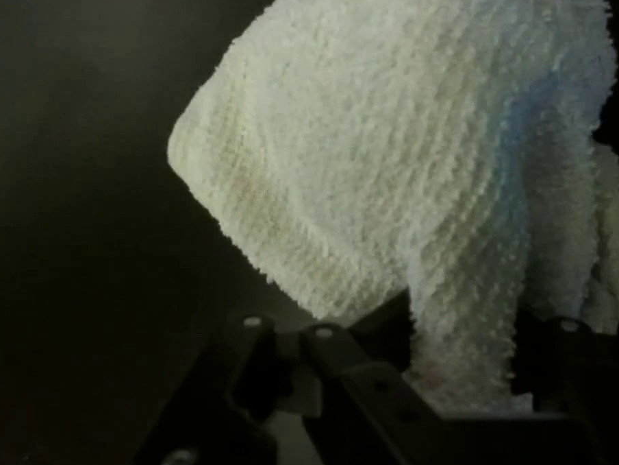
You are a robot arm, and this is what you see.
I need the actual distance from the spot at pixel column 483, row 151 to the spot at pixel column 148, row 96, not the on-screen one. (Unit: inches) 6.0
Along the viewing direction, how far away is the spot at pixel column 486, row 188 (inches)? 4.6
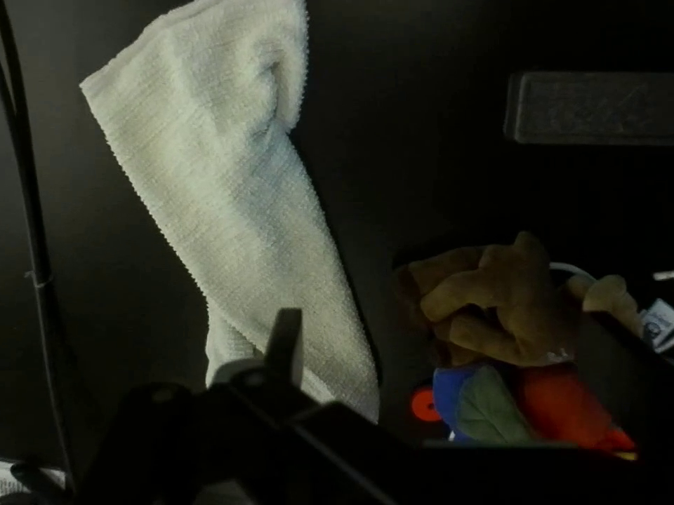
I need the actual distance from the spot at pixel column 148, row 228 to the brown plush toy at column 510, row 309, not the on-screen one. (Unit: inches) 11.7
Along the viewing direction, how far away is the spot at pixel column 119, row 205 (inches)? 16.9
